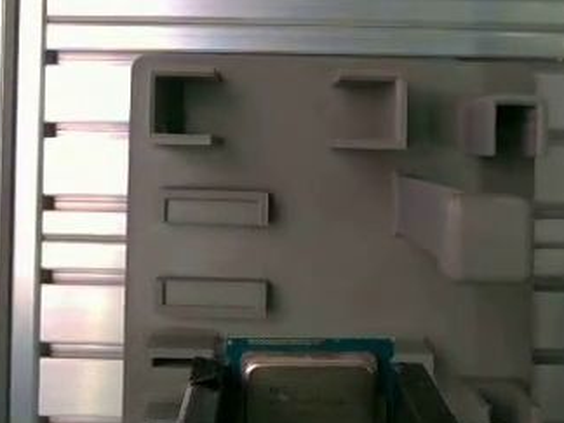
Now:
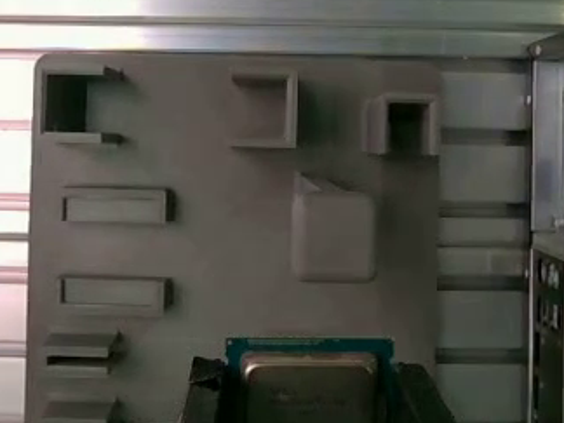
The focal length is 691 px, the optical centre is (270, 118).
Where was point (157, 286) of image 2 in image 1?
[258, 288]
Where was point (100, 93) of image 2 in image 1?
[196, 94]
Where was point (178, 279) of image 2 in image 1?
[277, 281]
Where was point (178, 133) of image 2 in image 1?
[276, 134]
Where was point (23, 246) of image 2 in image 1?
[120, 248]
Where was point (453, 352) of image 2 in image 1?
[546, 353]
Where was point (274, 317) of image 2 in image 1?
[372, 318]
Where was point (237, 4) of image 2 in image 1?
[332, 6]
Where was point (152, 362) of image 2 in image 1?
hidden
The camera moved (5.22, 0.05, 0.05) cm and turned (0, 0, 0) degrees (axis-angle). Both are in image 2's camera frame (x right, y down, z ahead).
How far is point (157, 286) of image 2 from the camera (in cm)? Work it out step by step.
Same point in image 1: (258, 288)
Lens distortion: small
With the camera's turn undone = (258, 288) rotated by (0, 0, 0) degrees = (258, 288)
Disparity in x = 258 - 157 = 101 px
Pixels from centre = 258 - 270 = -12 px
Depth = (focal length * move right - pixels from centre * move ahead) / disparity = (691 * 5.22 - (-12) * 0.05) / 101 = (3607.02 - (-0.6)) / 101 = 3607.62 / 101 = 35.7 cm
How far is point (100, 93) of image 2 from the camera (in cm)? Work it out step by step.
Same point in image 1: (196, 94)
Lens distortion: small
With the camera's turn undone = (196, 94) rotated by (0, 0, 0) degrees = (196, 94)
Disparity in x = 196 - 100 = 96 px
Pixels from centre = 196 - 270 = -74 px
Depth = (focal length * move right - pixels from centre * move ahead) / disparity = (691 * 5.22 - (-74) * 0.05) / 96 = (3607.02 - (-3.7)) / 96 = 3610.72 / 96 = 37.6 cm
